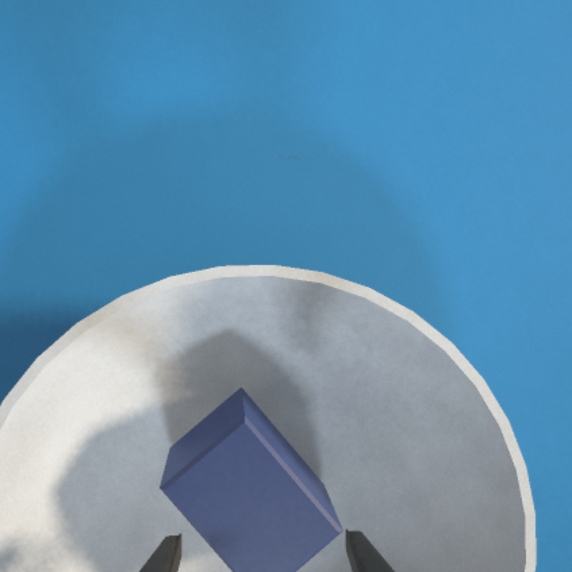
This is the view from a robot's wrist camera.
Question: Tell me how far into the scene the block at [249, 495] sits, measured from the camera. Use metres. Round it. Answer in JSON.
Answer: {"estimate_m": 0.17}

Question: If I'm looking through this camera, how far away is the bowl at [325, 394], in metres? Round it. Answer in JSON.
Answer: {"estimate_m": 0.21}

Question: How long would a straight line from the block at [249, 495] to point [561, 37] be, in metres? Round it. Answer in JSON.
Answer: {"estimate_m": 0.19}

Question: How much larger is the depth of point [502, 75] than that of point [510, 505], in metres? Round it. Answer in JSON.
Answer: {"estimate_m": 0.04}

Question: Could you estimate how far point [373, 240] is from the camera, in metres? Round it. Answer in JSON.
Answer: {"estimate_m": 0.21}

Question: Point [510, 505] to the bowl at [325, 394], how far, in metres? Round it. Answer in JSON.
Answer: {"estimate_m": 0.07}

